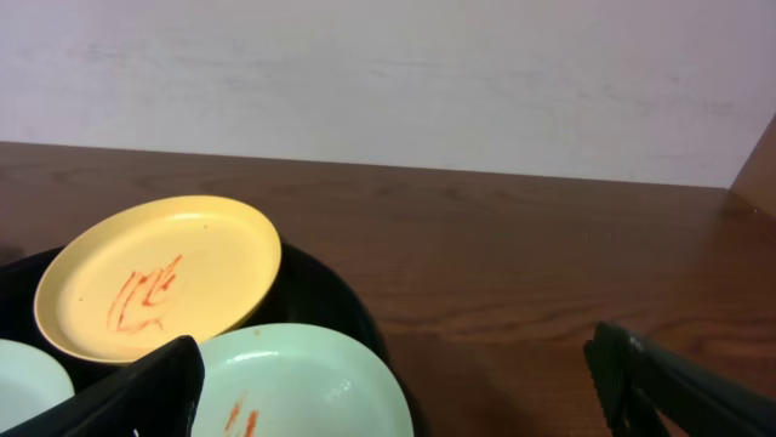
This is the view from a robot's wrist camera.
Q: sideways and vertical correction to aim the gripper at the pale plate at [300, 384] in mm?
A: 56 left, 135 down
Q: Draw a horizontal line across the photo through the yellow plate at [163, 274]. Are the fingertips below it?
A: yes
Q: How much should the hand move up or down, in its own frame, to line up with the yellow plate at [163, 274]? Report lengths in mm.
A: 114 down
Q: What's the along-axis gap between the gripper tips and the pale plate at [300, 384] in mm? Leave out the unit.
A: 116
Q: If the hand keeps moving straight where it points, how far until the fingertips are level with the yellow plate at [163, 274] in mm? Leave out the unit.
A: 213
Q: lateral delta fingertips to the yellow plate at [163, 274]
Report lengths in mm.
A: 192 left
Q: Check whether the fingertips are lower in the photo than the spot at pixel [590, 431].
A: no
